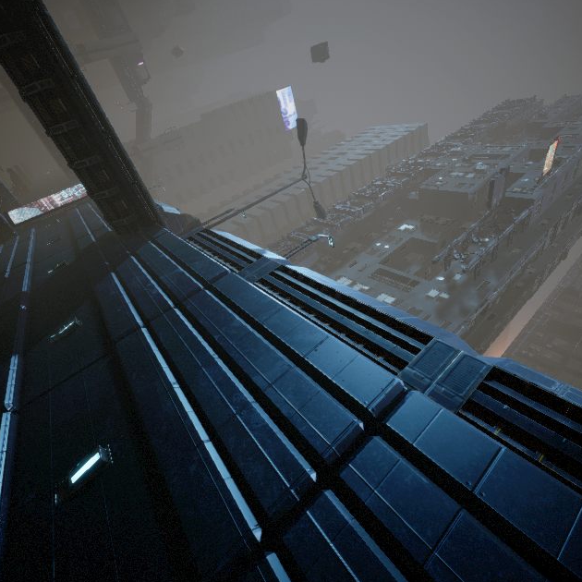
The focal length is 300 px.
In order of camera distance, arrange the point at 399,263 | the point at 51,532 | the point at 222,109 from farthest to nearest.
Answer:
the point at 222,109 > the point at 399,263 > the point at 51,532

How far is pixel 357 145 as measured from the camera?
71.5 meters

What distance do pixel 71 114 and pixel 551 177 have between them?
40.0 metres

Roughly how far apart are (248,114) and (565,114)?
211 ft

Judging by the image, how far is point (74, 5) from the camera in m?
52.5

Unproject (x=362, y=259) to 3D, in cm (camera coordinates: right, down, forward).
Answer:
(798, -356, 3294)

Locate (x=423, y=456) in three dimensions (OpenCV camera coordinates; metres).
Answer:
(1.67, 2.09, 3.73)

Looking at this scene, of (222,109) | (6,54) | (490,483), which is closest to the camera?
(490,483)

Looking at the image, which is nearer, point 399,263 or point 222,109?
point 399,263

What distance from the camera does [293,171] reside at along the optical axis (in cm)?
6768

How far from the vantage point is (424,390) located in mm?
4829

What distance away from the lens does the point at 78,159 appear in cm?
1240

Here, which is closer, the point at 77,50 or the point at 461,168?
the point at 461,168

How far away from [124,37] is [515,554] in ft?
214

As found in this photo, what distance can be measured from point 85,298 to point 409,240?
31954 mm

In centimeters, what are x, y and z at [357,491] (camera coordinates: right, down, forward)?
(82, 245, 360)

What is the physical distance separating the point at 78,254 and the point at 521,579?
18.0m

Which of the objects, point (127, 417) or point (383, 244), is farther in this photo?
point (383, 244)

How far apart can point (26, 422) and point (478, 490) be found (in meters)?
8.38

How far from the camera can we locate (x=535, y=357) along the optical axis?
4478cm

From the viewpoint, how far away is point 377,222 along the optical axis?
38.7 m

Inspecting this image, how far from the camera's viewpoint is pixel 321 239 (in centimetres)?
3431

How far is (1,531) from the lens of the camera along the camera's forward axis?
15.1 ft
